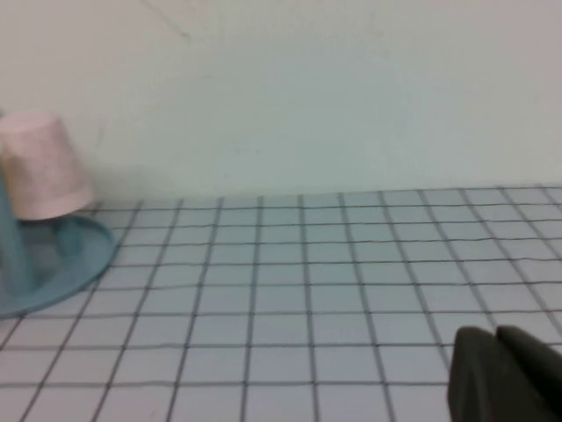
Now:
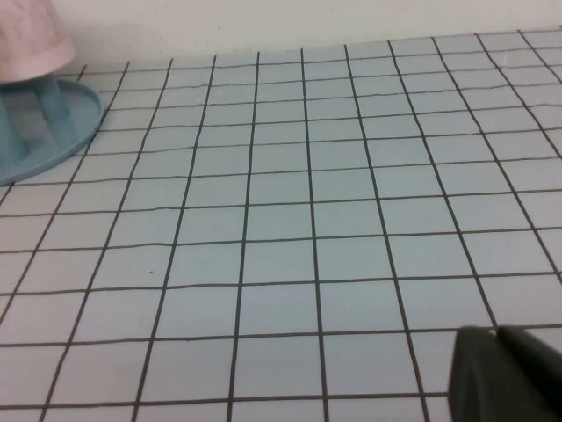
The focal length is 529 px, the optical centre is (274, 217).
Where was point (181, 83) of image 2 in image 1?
[188, 222]
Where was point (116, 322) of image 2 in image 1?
out of view
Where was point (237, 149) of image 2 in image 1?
[240, 288]
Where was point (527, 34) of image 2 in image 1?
[508, 190]
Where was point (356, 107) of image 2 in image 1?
[350, 252]
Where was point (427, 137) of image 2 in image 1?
[418, 285]
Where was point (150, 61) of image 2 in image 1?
[161, 200]
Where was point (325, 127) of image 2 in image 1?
[322, 270]
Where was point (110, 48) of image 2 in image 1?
[125, 188]
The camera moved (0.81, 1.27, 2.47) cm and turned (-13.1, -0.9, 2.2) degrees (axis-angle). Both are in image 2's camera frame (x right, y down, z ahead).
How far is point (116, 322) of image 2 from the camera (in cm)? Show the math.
Same point in image 1: out of view, so can't triangulate
Depth: about 28.9 cm
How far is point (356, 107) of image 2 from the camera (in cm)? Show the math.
Same point in image 1: (350, 252)
Lens distortion: small
With the camera's turn undone = (350, 252) rotated by (13.1, 0.9, -2.2) degrees = (358, 127)
Disparity in y = 127 - 107 = 20 px
Pixels from centre = 127 - 217 = -90 px
Depth = (focal length * move down - pixels from centre * move ahead) / disparity = (529 * 1.27 - (-90) * 2.47) / 20 = (671.83 - (-222.3)) / 20 = 894.13 / 20 = 44.7 cm
